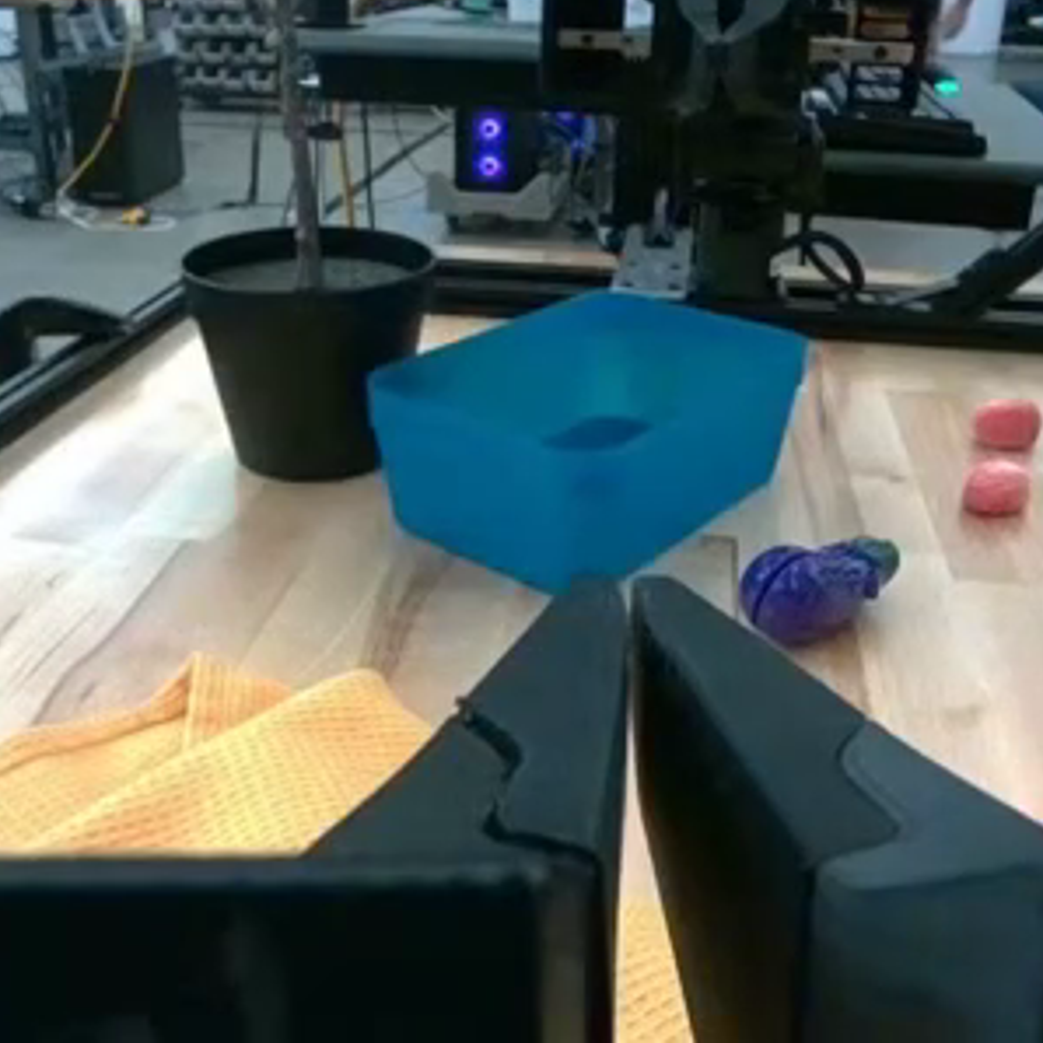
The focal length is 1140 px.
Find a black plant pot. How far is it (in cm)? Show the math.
Position in the image: (299, 344)
Endpoints: (208, 353), (414, 353)
Apparent size = 414 - 208 = 206 px
True size ≈ 10.0 cm
Distance from the camera = focal length × true size / apparent size = 1140 × 10.0 / 206 = 55.3 cm
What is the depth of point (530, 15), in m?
1.340
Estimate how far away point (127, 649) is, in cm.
42.0
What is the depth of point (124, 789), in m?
0.310
